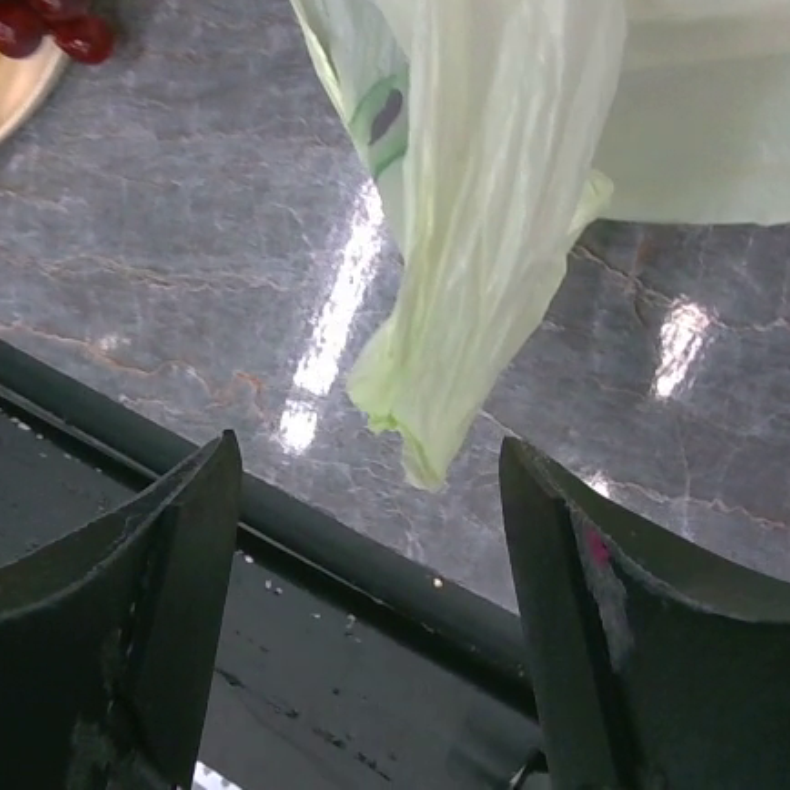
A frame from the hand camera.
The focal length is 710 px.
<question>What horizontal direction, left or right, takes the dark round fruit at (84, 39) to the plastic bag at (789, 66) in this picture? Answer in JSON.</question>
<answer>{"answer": "right"}</answer>
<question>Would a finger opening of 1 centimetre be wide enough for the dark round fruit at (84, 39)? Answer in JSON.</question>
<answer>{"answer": false}</answer>
